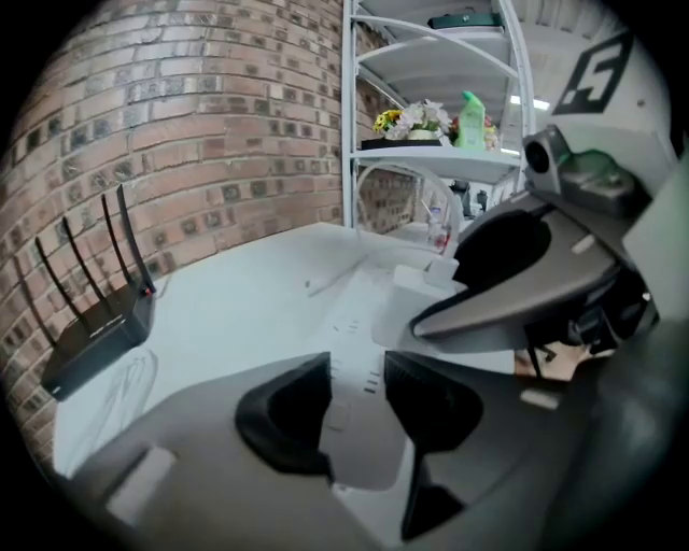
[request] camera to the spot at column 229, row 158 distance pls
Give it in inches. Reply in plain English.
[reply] The spot at column 229, row 158 sits about 12.0 inches away.
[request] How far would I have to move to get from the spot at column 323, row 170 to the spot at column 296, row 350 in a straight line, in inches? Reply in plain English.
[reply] ~23.7 inches
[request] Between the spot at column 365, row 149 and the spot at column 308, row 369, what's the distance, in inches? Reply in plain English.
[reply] Best guess: 27.3 inches.
